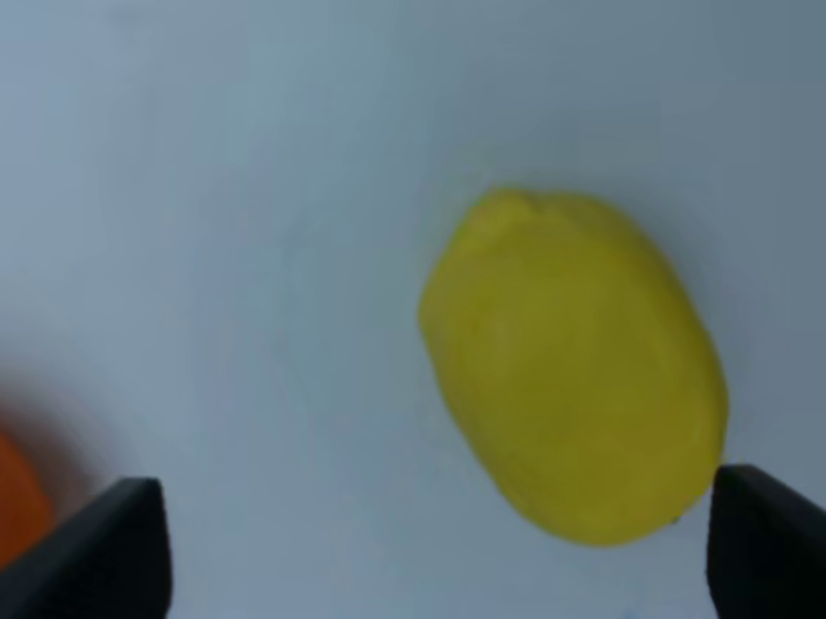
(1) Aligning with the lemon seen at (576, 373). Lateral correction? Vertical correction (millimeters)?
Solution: 29 right, 2 up
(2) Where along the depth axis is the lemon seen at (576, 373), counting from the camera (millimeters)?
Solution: 159
